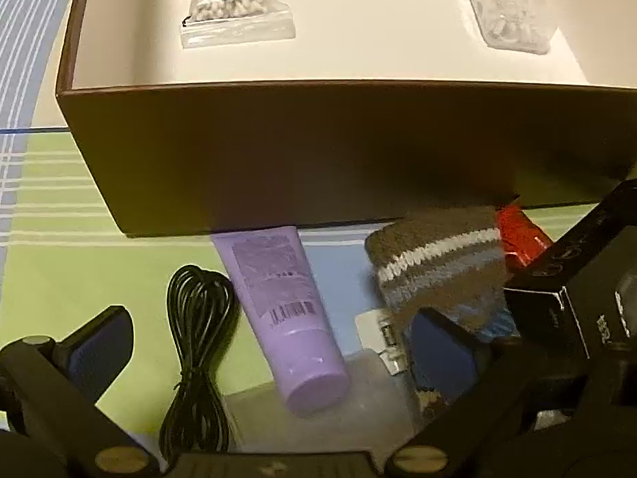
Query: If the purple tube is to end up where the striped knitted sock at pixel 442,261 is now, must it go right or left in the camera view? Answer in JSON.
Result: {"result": "right"}
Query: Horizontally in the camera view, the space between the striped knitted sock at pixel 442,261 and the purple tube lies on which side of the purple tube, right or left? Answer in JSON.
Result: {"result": "right"}
